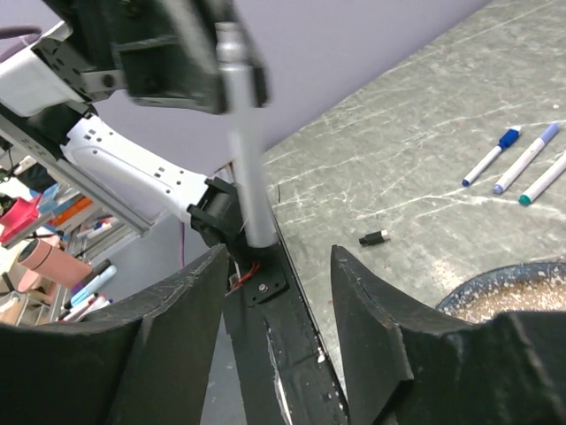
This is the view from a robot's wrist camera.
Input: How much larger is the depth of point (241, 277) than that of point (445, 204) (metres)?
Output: 0.090
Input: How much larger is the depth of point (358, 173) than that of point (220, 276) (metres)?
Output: 0.453
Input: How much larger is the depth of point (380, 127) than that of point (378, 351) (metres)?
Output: 0.563
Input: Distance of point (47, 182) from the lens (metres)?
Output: 1.195
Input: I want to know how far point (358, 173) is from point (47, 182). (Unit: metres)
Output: 1.136
